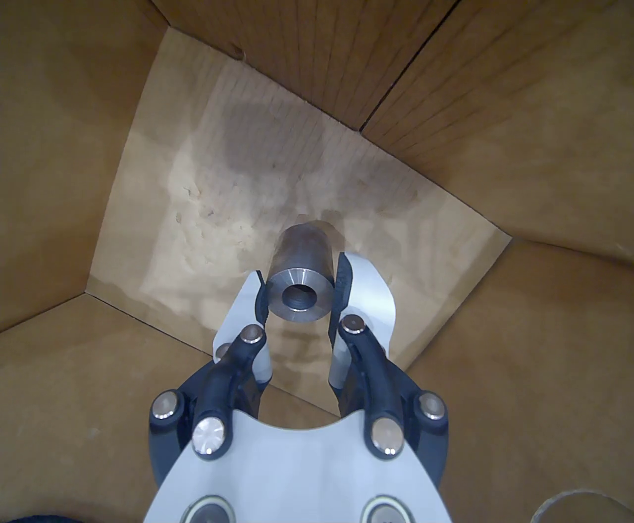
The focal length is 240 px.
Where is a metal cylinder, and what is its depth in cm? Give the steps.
Pixel: (300, 282)
Edges: (269, 272), (332, 272)
Span in the image = 332 - 269 = 63 px
True span ~ 3.1 cm
Depth = focal length * true span / span in the image = 240 * 3.1 / 63 = 11.8 cm
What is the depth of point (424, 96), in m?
0.09
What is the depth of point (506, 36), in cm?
5.3
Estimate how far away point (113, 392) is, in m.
0.14
